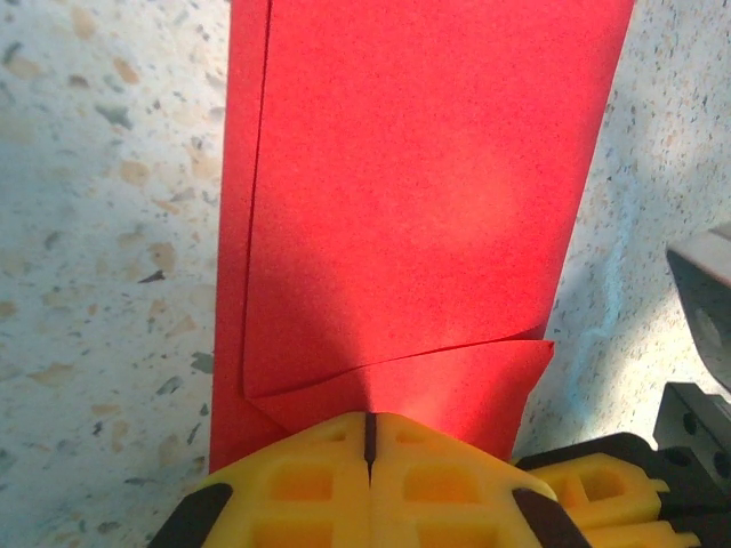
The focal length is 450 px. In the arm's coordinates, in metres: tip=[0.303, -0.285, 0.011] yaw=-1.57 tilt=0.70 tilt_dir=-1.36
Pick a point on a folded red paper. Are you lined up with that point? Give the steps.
Folded red paper: at (424, 171)
Where the gripper would land if lowered vertically: (364, 431)
Error right in the image ~ 0.014 m
Error up in the image ~ 0.054 m
Image right, in the arm's axes = (cos(yaw), sin(yaw)) = (cos(-1.57), sin(-1.57)) = (0.001, -1.000)
Image up, in the arm's axes = (-sin(yaw), cos(yaw)) = (1.000, 0.001)
Move = error right * image right + error up * image up = 0.014 * (0.001, -1.000) + 0.054 * (1.000, 0.001) = (0.054, -0.014) m
Target = tip + move = (0.303, -0.285) + (0.054, -0.014) = (0.357, -0.299) m
Distance to move = sqrt(0.054**2 + (-0.014)**2) = 0.056 m
Lined up (within 0.02 m)? 0.056 >= 0.02, so no
